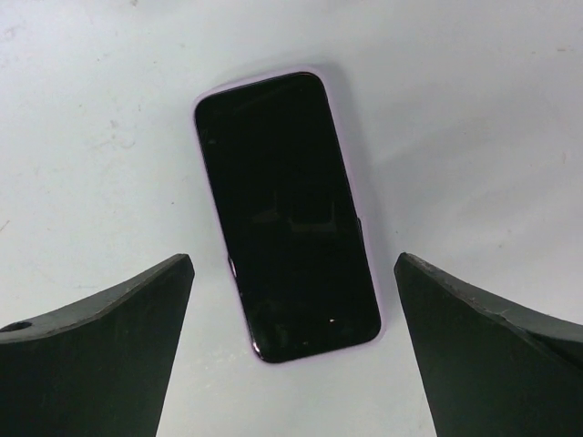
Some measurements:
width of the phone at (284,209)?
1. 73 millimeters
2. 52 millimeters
1.
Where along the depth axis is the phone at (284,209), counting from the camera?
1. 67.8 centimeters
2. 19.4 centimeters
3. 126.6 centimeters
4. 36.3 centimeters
2.
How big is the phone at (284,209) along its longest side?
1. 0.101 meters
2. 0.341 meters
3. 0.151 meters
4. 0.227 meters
3.
